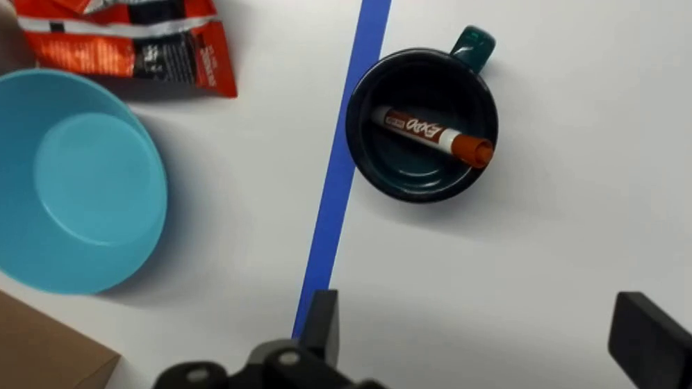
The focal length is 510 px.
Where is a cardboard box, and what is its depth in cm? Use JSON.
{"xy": [12, 326], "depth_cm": 45.0}
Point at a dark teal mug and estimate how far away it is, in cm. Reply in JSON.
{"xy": [383, 169], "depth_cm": 37.2}
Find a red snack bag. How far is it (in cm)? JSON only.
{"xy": [172, 60], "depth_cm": 39.4}
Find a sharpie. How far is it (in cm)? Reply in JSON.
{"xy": [426, 130], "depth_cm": 36.0}
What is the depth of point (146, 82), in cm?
43.5
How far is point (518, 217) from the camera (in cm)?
44.3
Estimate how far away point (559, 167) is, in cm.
43.1
